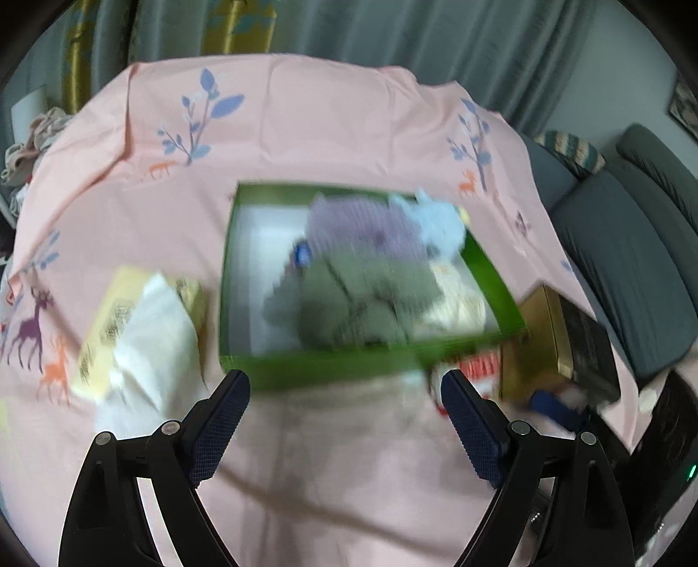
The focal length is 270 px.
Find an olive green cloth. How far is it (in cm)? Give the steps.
Pixel: (357, 300)
Edge pixels: (300, 299), (437, 299)
Apparent size = 437 − 300 = 137 px
Actual size ≈ 8.7 cm
Distance = focal length × actual size ÷ apparent size = 270 × 8.7 ÷ 137 = 17.1 cm
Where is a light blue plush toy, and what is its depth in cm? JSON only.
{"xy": [439, 221], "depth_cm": 25.6}
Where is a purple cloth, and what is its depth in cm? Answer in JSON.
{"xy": [362, 225], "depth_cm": 19.7}
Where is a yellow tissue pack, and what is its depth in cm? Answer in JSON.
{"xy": [120, 294], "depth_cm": 15.7}
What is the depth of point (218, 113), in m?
0.349
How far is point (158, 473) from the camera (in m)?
0.045
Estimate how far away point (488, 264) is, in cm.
26.9
